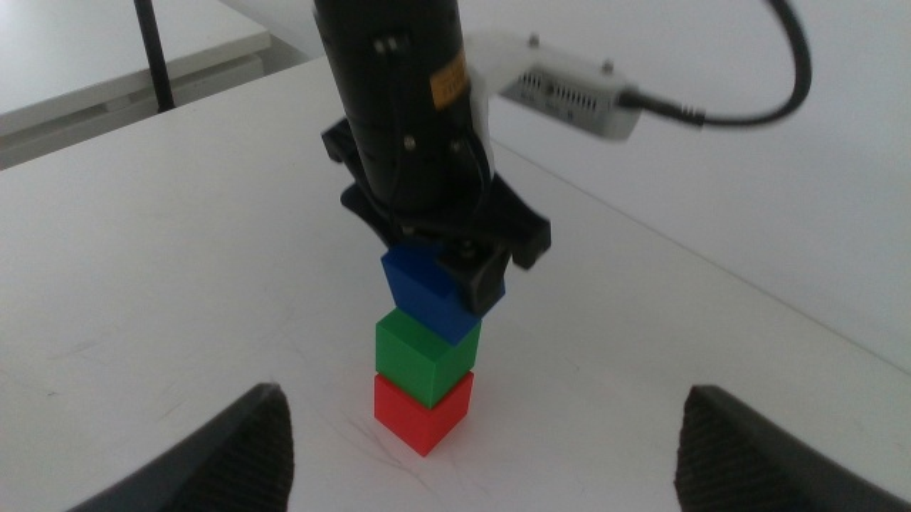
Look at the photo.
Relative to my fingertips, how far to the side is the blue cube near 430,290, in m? 0.022 metres to the left.
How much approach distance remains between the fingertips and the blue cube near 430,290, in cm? 22.5 centimetres.
